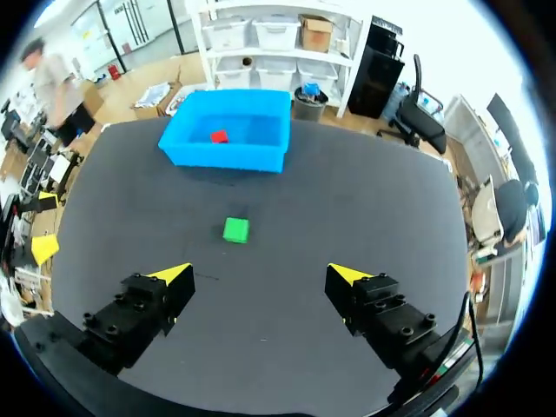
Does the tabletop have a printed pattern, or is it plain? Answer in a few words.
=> Plain dark grey
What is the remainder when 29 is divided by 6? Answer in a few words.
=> The remainder is 5
Could you estimate how far the green cube at <235, 229> is from the camera, in inches?
=> 10.0
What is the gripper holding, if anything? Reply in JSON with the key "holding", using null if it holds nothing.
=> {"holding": null}
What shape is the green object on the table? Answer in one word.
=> Cube
I'd like to know the distance between the green cube at <235, 229> and the box at <221, 158>. [inches]
=> 4.9
Please tell me the depth of the spot at pixel <178, 89> as seen from the camera. [inches]
=> 52.8
What's the distance to the spot at pixel <393, 287> from the camera position, in inches?
=> 2.6
